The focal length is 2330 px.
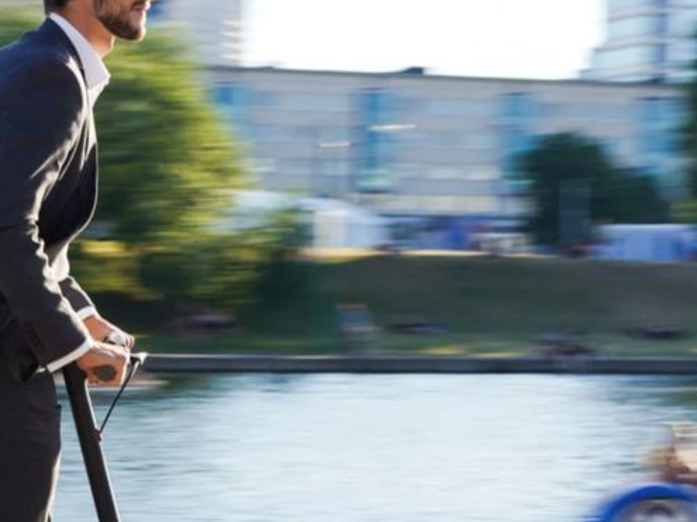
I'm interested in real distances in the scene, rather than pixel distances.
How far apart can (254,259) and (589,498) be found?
32.9 m

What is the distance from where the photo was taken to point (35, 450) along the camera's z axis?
4.28 m

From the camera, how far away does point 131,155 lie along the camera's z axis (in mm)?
46020

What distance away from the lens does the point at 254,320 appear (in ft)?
155

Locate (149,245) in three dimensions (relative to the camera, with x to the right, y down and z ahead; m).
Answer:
(-3.94, -0.31, 46.30)

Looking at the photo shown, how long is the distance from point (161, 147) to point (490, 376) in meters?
11.7

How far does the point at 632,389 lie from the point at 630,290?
20.0 m

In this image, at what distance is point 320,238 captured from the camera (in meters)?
69.8

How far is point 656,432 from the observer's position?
22.5 meters

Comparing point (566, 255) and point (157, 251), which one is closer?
point (157, 251)

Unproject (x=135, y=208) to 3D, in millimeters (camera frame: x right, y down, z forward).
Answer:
(-4188, -1030, 45966)

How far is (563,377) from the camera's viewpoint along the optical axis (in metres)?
36.5

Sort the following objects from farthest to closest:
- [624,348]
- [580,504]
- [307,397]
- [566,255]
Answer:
[566,255] → [624,348] → [307,397] → [580,504]

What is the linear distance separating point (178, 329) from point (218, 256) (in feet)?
6.14

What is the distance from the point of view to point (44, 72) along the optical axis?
4.12m

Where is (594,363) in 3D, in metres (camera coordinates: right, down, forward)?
(4.02, 1.69, 38.82)

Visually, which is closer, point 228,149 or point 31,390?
point 31,390

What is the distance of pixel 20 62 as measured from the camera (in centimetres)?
413

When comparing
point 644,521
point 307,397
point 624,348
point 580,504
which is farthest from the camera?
point 624,348

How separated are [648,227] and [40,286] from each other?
250 feet

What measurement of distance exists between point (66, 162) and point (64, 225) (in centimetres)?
15

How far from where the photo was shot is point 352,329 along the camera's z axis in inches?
1803
